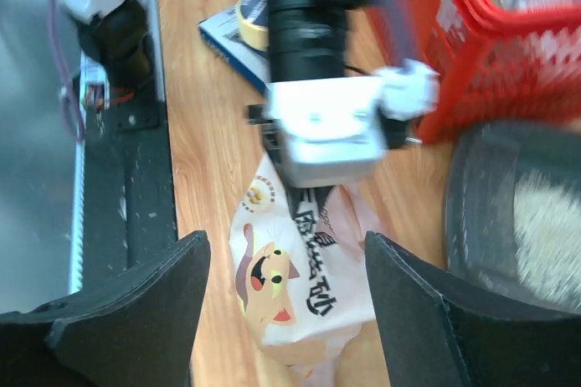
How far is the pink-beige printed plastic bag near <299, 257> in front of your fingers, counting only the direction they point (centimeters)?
6.6cm forward.

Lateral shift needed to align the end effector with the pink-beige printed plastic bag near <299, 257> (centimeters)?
Roughly 1.4cm to the right for the pink-beige printed plastic bag near <299, 257>.

